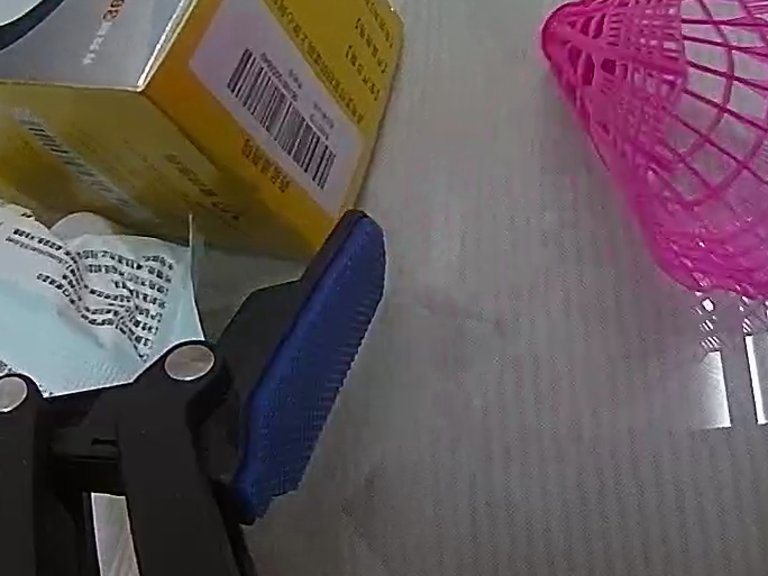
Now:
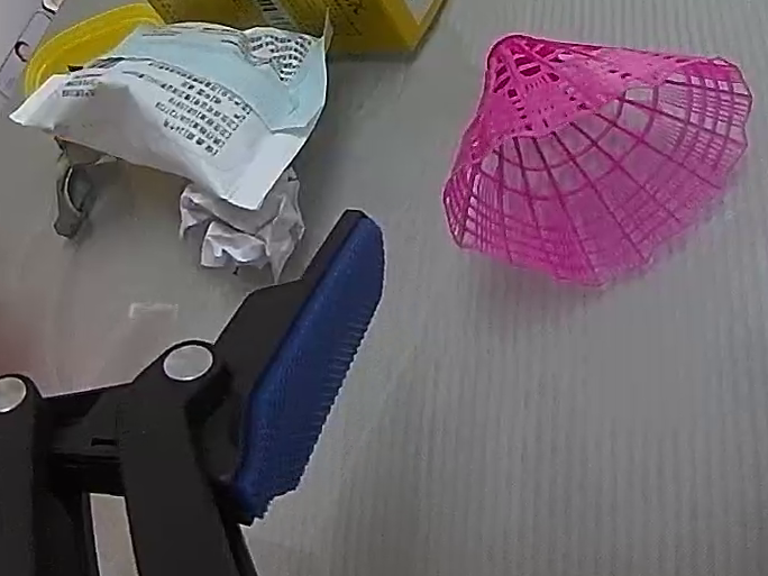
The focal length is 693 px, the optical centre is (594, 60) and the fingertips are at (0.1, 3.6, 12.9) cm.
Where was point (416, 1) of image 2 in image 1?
[328, 187]
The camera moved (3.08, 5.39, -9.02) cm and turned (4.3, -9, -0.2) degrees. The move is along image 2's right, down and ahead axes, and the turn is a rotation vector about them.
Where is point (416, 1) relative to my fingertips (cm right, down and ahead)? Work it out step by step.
Same point in image 1: (328, 187)
Lens distortion: significant, but it mostly cancels in the depth
With the camera's turn undone = (328, 187) rotated by (-4.3, 9, 0.2) degrees = (443, 234)
Disparity in y = 234 − 1 = 233 px
Pixels from centre = 234 − 60 = 174 px
Depth = (focal length × move down − pixels from centre × move ahead) ÷ disparity = (693 × 5.39 − 174 × (-9.02)) ÷ 233 = (3735.27 − (-1569.48)) ÷ 233 = 5304.75 ÷ 233 = 22.8 cm
Right of the camera ≈ -6.0 cm
Down from the camera ≈ -2.0 cm
Offset = (right, down, depth) − fingertips = (-6.0, -2.0, 22.8) − (0.1, 3.6, 12.9) = (-6.1, -5.6, 9.9) cm
If I closed now, would that point be between the fingertips? no
